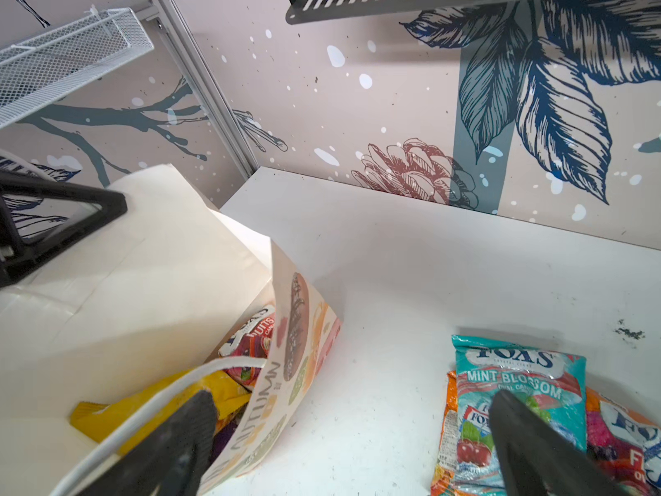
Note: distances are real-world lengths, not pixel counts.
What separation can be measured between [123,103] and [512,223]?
0.751 meters

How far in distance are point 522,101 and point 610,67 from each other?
3.47 inches

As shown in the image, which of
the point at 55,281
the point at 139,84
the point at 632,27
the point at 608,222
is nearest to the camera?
the point at 55,281

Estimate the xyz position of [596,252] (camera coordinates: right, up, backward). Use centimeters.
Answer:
(39.8, -0.6, -38.2)

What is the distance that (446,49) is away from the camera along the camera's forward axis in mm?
362

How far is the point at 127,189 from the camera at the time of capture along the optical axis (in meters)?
0.235

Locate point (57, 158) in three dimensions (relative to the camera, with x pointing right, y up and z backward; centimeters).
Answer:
(-46.6, 14.4, -51.8)

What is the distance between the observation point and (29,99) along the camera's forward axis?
16.75 inches

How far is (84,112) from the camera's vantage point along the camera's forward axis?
529 millimetres

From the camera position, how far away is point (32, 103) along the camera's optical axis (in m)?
0.414

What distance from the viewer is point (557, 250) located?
0.401 m

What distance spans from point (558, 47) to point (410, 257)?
0.316 m

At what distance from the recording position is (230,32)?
0.539m

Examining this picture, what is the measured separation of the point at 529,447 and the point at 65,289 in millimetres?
299

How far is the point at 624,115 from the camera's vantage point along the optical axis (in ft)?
0.991

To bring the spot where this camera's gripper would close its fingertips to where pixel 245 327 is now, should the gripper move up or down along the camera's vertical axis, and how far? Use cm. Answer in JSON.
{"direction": "down", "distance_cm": 4.1}

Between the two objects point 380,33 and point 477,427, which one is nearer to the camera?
point 477,427

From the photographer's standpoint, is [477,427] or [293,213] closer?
[477,427]

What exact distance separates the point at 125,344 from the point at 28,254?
11.0 cm

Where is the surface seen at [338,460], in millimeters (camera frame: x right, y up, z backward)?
(12, -235, -333)

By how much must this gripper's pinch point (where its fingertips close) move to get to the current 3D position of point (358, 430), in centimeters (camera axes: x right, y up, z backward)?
(2.9, -16.1, -25.0)

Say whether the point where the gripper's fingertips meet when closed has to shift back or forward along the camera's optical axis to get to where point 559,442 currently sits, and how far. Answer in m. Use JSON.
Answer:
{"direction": "back", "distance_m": 0.029}

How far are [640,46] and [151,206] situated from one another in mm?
500

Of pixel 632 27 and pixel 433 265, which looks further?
pixel 433 265

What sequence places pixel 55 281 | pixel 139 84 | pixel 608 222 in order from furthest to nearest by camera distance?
pixel 139 84, pixel 608 222, pixel 55 281

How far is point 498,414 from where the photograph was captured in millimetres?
85

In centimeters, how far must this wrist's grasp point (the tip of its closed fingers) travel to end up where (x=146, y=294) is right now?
24.4
